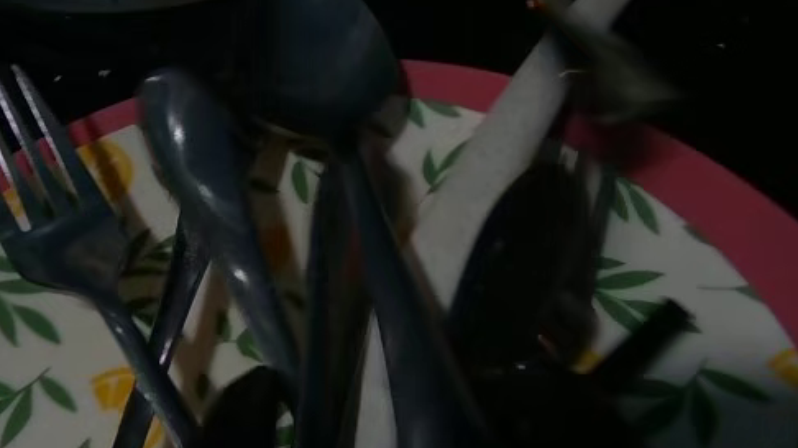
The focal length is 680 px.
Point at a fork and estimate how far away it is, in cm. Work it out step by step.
Location: (71, 250)
Endpoints: (39, 284), (123, 233)
Apparent size = sqrt((123 - 39)**2 + (284 - 233)**2) = 98 px
True size ~ 1.9 cm
Depth = focal length * true size / apparent size = 680 * 1.9 / 98 = 13.2 cm
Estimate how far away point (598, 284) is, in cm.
12.8
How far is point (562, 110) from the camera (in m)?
0.133
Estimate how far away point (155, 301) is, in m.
0.142
